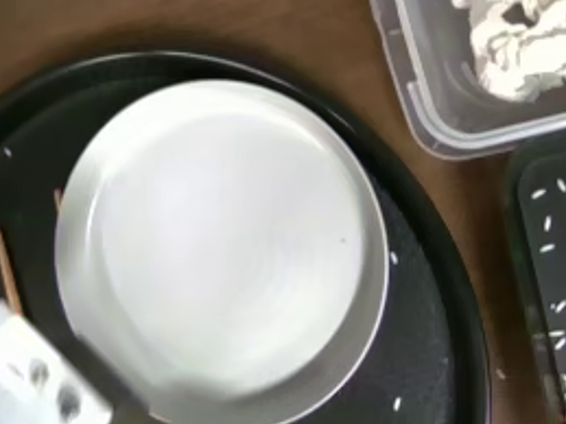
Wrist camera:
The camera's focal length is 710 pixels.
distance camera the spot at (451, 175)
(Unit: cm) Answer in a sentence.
It's about 36.1 centimetres away.
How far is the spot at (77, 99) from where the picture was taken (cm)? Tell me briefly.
40.7 centimetres or so.
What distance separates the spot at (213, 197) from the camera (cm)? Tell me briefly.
38.7 centimetres.
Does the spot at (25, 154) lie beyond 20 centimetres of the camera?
Yes.
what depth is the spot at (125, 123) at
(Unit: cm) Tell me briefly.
Roughly 38.3 centimetres.
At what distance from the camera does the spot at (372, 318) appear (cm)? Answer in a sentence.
It's 36.4 centimetres away.
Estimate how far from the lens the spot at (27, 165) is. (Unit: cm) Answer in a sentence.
That's 41.9 centimetres.
